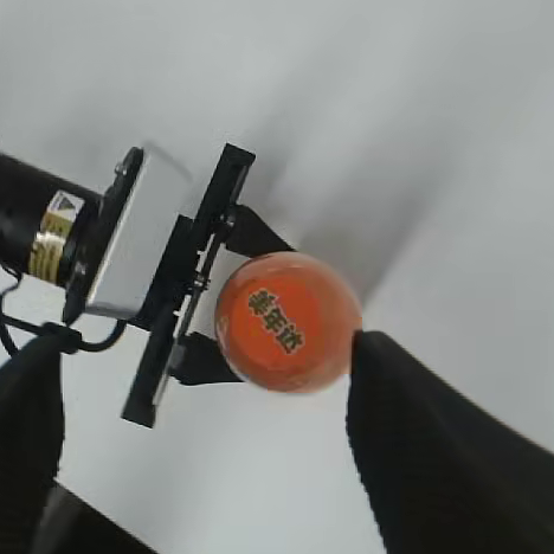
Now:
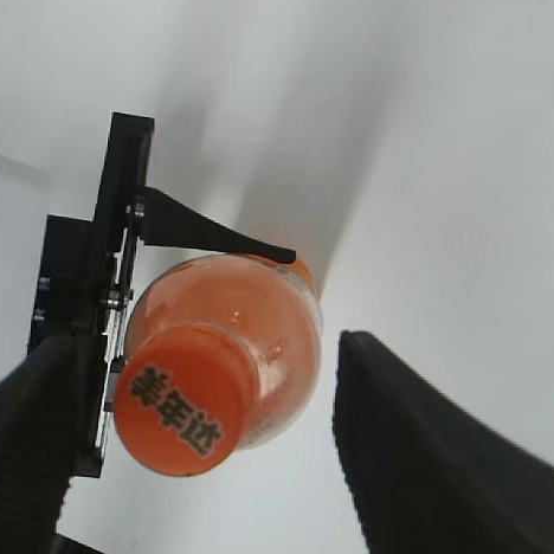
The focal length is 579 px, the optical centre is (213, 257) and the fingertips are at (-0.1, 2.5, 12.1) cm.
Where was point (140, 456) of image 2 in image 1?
[245, 347]
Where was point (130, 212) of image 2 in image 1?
[223, 220]
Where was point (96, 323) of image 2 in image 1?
[177, 299]
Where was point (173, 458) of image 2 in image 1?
[267, 352]
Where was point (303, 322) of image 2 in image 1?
[353, 313]
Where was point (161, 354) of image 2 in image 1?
[272, 282]
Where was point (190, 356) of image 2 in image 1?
[293, 286]
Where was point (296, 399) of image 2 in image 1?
[325, 376]
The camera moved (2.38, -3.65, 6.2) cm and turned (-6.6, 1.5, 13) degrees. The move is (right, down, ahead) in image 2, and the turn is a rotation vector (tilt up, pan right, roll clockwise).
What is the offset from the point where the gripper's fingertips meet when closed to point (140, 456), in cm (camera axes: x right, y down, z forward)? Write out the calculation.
Match in image 1: (245, 347)
Lens distortion: small
Without the rotation = (245, 347) rotated by (6.6, -1.5, -13) degrees = (241, 272)
Shift in y = 272 - 456 = -184 px
Pixels from centre = 272 - 257 = 15 px
Depth = (focal length * move down - pixels from centre * move ahead) / shift = (579 * (-3.65) - 15 * 6.2) / (-184) = (-2113.35 - 93) / (-184) = -2206.35 / (-184) = 12.0 cm
Right of the camera = (x - centre x) * depth / focal length = (140 - 213) * 12.0 / 579 = -1.5 cm
Down from the camera = (y - centre y) * depth / focal length = (456 - 257) * 12.0 / 579 = 4.1 cm
Offset = (right, down, depth) - fingertips = (-1.5, 4.1, 12.0) - (-0.1, 2.5, 12.1) = (-1.4, 1.6, -0.1) cm
Between the fingers? maybe
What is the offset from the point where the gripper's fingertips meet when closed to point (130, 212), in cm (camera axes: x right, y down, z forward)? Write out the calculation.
Match in image 1: (223, 220)
Lens distortion: small
Without the rotation = (223, 220) rotated by (6.6, -1.5, -13) degrees = (192, 153)
Shift in x = 192 - 130 = 62 px
Pixels from centre = 192 - 213 = -21 px
Depth = (focal length * move right - pixels from centre * move ahead) / shift = (579 * 2.38 - (-21) * 6.2) / 62 = (1378.02 - (-130.2)) / 62 = 1508.22 / 62 = 24.3 cm
Right of the camera = (x - centre x) * depth / focal length = (130 - 213) * 24.3 / 579 = -3.5 cm
Down from the camera = (y - centre y) * depth / focal length = (212 - 257) * 24.3 / 579 = -1.9 cm
Offset = (right, down, depth) - fingertips = (-3.5, -1.9, 24.3) - (-0.1, 2.5, 12.1) = (-3.4, -4.4, 12.2) cm
Between the fingers? no
